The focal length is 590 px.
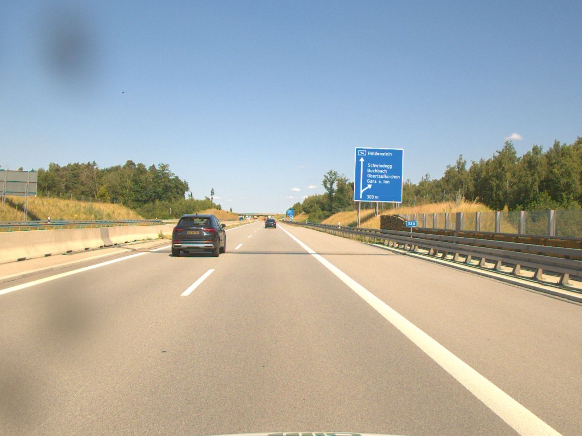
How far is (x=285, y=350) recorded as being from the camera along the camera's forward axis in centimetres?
680

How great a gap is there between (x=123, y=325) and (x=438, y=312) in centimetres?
499

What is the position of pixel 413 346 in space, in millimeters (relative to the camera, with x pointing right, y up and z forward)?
(1474, -1485, 7134)

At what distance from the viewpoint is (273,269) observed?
17526 mm

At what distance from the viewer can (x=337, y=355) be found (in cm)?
656

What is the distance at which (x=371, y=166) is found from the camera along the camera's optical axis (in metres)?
64.6

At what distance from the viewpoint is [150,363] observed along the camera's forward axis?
607 cm

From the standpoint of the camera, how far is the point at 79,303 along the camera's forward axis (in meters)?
10.3

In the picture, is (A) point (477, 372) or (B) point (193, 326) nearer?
(A) point (477, 372)

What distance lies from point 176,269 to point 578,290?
10.4 m

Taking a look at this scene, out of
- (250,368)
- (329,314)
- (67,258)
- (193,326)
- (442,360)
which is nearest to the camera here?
(250,368)

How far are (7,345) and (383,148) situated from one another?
59.9m

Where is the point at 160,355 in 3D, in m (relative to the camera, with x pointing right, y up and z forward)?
(-1.43, -1.45, 6.45)

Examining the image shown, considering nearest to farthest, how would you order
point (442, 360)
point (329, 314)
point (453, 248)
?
point (442, 360), point (329, 314), point (453, 248)

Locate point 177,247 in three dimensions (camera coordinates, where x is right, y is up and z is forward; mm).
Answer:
(-3851, -958, 19932)

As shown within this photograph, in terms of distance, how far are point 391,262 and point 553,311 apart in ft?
35.0

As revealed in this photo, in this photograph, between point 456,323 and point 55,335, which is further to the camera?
point 456,323

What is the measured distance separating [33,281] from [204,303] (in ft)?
17.6

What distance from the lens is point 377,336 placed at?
774 centimetres

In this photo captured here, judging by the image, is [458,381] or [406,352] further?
[406,352]

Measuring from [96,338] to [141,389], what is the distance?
2348 millimetres

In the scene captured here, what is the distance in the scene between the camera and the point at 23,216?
57.5 meters

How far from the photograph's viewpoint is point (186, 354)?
6607 mm
